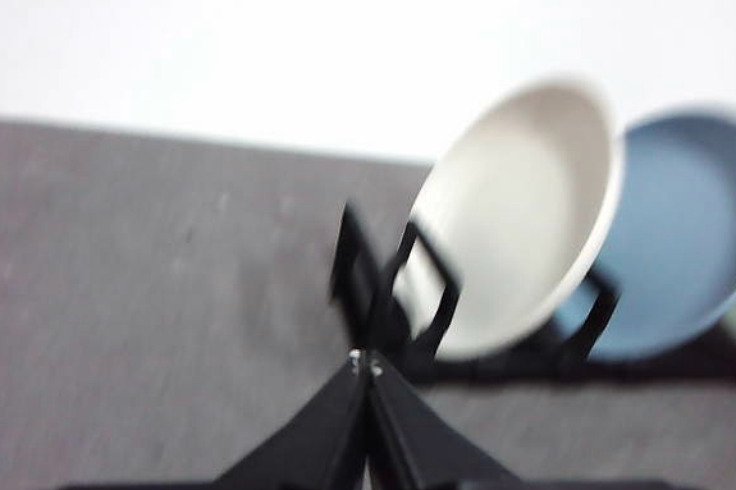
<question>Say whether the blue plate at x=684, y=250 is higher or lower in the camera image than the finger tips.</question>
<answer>higher</answer>
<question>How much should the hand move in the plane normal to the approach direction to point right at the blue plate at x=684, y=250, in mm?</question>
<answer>right 229; down 73</answer>
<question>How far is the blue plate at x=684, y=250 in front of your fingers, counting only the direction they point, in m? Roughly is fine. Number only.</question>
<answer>0.28</answer>
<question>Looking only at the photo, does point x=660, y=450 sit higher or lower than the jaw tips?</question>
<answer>lower</answer>
